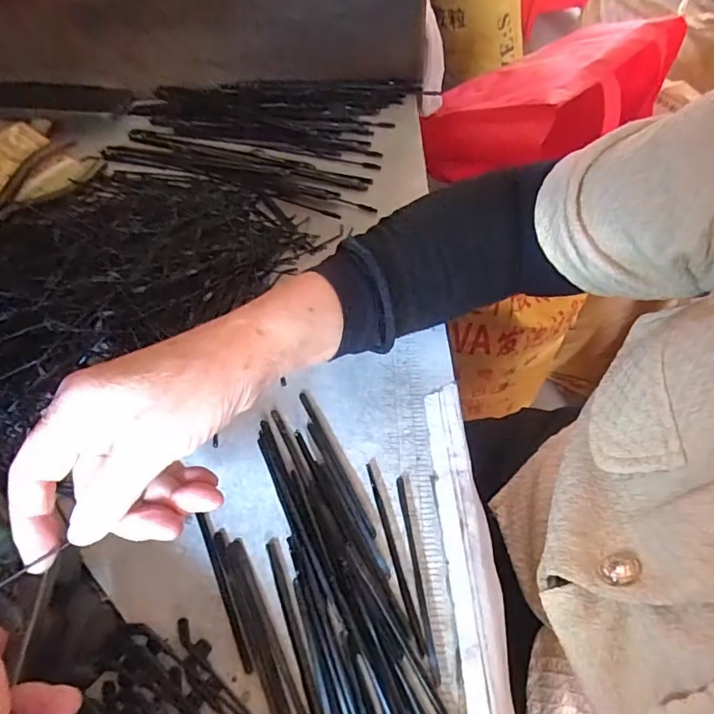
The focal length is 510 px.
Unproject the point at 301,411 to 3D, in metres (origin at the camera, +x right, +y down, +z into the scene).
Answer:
(-0.035, 0.034, 0.324)

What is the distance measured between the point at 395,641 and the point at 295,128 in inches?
16.66

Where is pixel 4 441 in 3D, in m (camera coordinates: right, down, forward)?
(-0.205, 0.049, 0.304)

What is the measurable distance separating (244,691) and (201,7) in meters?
0.512

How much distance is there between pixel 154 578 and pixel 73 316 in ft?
0.560

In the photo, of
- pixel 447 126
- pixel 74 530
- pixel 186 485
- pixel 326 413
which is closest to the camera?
pixel 74 530

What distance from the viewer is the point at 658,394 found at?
229 mm

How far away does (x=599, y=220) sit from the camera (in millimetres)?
267

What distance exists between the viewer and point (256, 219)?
41.7 centimetres

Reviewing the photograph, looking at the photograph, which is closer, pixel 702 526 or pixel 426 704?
pixel 702 526

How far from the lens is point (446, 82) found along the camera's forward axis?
4.891 ft

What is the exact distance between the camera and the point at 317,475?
29.8 cm

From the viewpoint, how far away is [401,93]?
0.505 m

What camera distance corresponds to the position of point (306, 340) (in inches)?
10.19

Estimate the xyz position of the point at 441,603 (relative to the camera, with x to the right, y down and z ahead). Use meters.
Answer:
(0.043, 0.124, 0.259)

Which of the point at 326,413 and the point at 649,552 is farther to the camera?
the point at 326,413

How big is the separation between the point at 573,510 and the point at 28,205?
456mm

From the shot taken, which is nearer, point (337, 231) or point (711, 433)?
point (711, 433)

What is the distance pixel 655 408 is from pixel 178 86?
52.9 cm

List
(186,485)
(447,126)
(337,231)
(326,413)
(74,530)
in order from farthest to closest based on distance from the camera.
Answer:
(447,126)
(337,231)
(326,413)
(186,485)
(74,530)

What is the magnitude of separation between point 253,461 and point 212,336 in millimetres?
100

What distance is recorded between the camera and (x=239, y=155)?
46.2 cm

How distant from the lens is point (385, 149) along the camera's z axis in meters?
0.464
